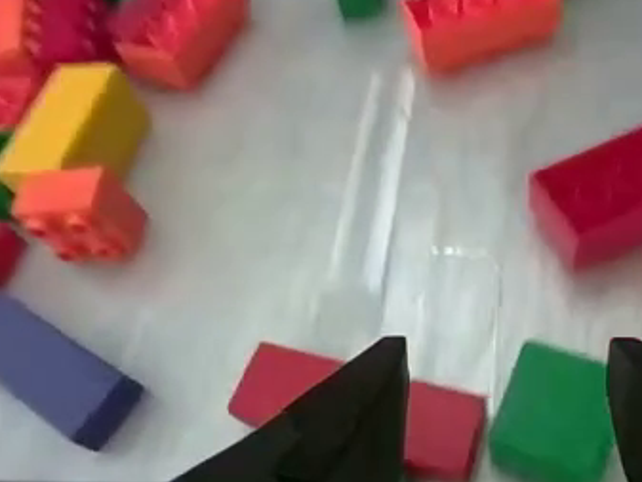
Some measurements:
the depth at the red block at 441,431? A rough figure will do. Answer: Approximately 7 in.
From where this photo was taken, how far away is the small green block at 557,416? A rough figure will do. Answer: It's 6 in away.
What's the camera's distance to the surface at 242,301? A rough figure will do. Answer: Close to 9 in.
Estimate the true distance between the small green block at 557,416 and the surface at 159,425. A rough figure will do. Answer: Just about 5 in.
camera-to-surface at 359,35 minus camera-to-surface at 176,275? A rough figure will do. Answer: by 2 in
